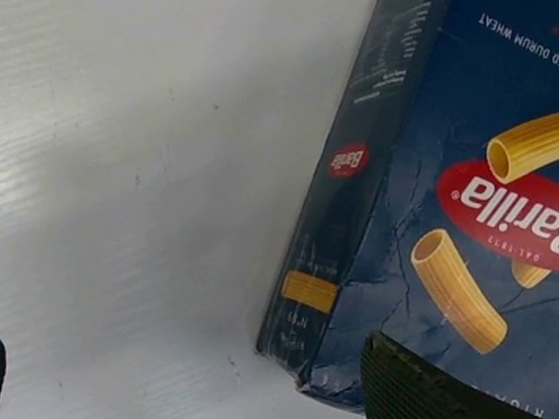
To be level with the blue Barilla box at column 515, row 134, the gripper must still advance 12.0 cm.
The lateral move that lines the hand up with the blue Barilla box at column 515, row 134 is 13.2 cm right.
